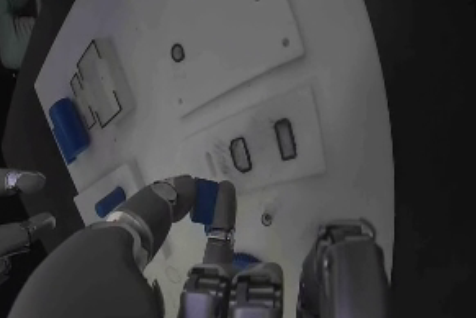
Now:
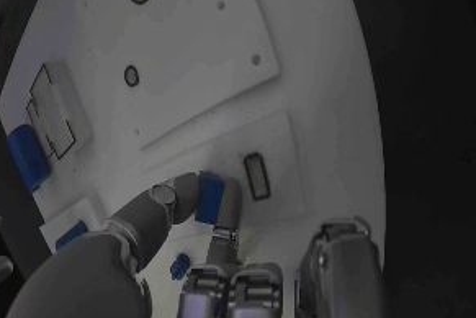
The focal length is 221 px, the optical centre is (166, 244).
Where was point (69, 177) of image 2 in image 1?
[108, 147]
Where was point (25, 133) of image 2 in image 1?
[66, 106]
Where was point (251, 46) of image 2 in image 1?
[281, 32]
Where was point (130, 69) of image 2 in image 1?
[176, 47]
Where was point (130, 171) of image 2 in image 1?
[170, 138]
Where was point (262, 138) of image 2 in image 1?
[290, 107]
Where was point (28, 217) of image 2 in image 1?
[64, 186]
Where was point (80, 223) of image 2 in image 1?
[118, 189]
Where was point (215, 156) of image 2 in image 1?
[249, 122]
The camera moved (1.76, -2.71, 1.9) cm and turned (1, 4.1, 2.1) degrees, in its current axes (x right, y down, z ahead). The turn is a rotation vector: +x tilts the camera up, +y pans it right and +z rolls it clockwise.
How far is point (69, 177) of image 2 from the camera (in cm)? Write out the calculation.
Match in image 1: (108, 147)
Lens distortion: too large to triangulate
Depth ~ 23.5 cm
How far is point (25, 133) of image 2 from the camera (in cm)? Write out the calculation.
Match in image 1: (66, 106)
Lens distortion: too large to triangulate
Depth ~ 21.6 cm
